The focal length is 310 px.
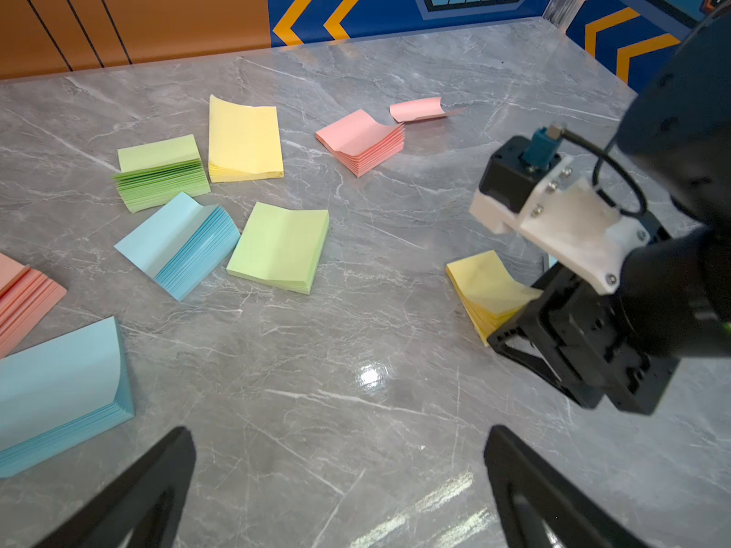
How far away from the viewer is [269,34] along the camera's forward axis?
45.8 centimetres

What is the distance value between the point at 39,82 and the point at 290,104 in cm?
30.0

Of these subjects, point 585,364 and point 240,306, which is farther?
point 240,306

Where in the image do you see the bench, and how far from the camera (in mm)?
[340, 370], 250 mm

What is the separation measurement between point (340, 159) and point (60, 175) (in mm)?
288

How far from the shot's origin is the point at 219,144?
30.8 centimetres

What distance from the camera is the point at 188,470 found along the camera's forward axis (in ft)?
0.288

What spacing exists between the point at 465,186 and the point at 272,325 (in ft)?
0.871

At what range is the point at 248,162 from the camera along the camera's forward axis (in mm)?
317

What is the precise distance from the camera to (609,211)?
7.50 inches

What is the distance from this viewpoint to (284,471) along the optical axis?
213mm

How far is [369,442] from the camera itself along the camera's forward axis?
0.231 meters

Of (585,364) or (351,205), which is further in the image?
(351,205)

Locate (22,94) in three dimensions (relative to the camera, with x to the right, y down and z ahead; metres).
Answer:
(-0.402, -0.197, 0.323)

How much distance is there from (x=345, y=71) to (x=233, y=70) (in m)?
0.156

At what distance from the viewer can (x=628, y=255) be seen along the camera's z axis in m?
0.184

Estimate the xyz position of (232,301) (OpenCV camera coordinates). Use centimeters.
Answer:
(-11.7, 2.2, 25.9)

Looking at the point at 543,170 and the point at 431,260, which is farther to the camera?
the point at 431,260
